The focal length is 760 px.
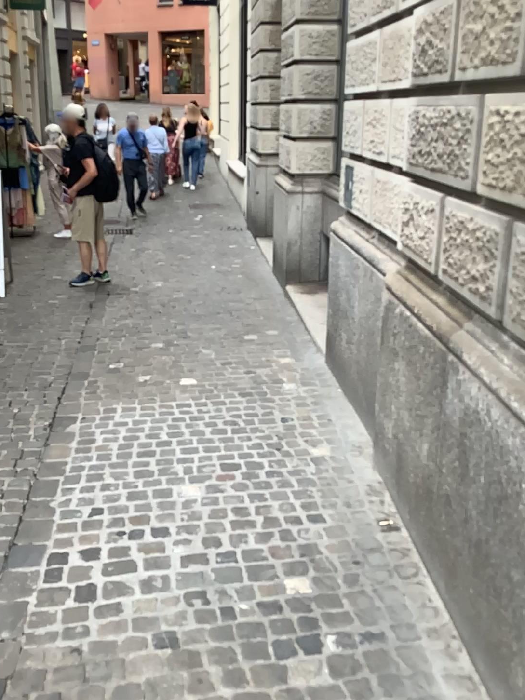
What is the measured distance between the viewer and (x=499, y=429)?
6.47 feet

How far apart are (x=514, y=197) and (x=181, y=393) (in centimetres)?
270

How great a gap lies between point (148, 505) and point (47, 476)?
0.55m

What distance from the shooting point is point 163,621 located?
7.75ft

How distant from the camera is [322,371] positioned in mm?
4684

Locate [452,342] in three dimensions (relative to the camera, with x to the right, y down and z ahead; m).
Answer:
(0.60, -0.02, 2.40)

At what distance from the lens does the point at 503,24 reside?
1943 millimetres

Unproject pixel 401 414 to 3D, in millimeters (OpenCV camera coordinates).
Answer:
(546, 254, 3001)

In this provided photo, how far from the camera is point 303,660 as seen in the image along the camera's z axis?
7.21ft

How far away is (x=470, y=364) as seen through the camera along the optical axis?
222cm

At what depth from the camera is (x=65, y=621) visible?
93.2 inches

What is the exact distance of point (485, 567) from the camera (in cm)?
207

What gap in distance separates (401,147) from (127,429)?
6.24 ft

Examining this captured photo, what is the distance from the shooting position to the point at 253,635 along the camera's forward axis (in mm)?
2308

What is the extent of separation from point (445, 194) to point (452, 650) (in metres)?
1.40

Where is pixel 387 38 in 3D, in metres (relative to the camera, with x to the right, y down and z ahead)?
(0.56, -1.39, 3.35)

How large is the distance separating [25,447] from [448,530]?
6.95 feet
